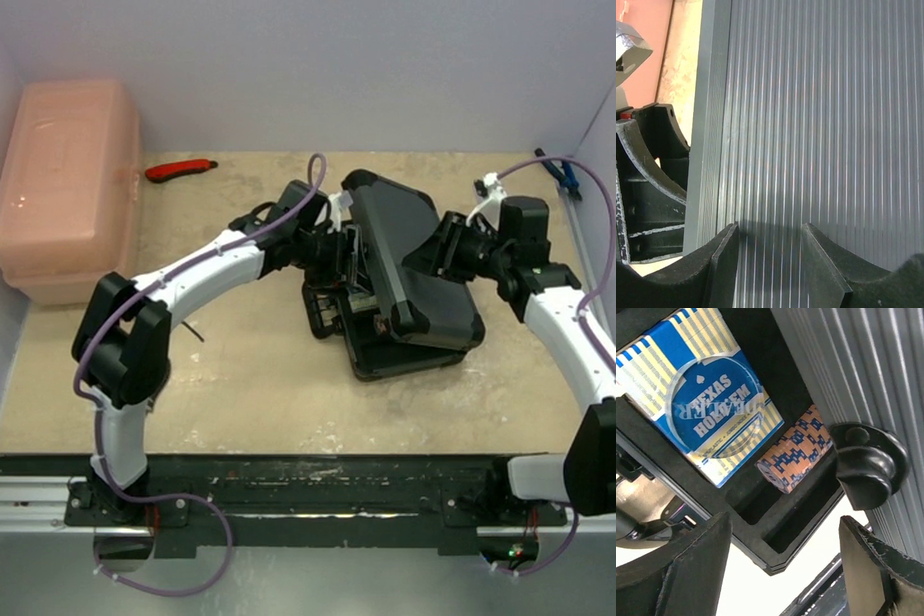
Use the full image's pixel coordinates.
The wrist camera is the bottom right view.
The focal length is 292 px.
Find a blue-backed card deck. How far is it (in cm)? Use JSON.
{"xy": [692, 395], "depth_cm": 15.7}
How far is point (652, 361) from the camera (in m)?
0.142
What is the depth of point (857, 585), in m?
0.104
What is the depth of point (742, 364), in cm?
17.0
